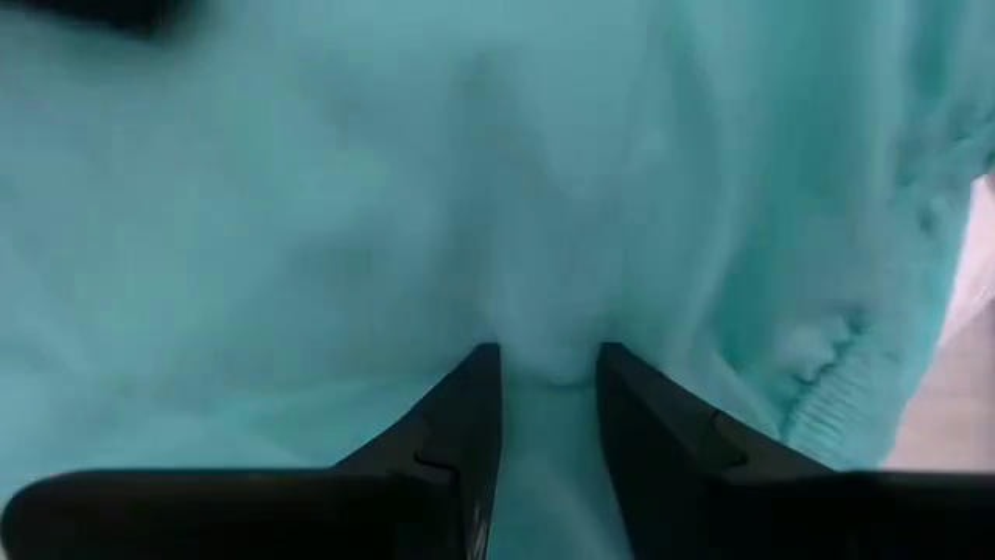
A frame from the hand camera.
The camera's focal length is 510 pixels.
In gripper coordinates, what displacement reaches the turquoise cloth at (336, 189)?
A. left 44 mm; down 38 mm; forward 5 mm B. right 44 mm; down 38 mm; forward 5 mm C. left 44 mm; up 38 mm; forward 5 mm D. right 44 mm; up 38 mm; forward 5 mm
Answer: C. left 44 mm; up 38 mm; forward 5 mm
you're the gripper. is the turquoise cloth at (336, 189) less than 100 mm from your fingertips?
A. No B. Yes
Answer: B. Yes
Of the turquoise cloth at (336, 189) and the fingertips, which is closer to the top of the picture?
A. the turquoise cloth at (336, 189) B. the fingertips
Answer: A. the turquoise cloth at (336, 189)
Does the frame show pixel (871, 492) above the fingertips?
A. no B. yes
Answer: A. no
